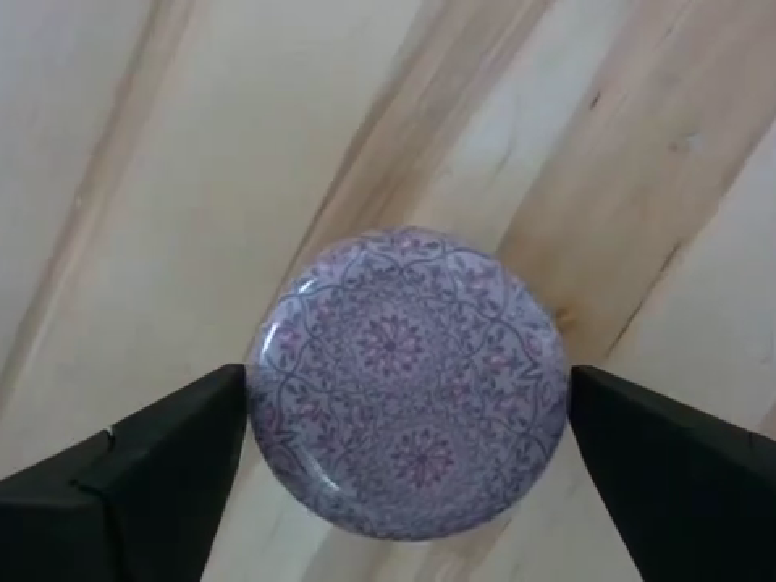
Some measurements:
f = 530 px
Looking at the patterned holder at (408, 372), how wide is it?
6 centimetres.
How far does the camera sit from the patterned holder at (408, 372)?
9 centimetres.
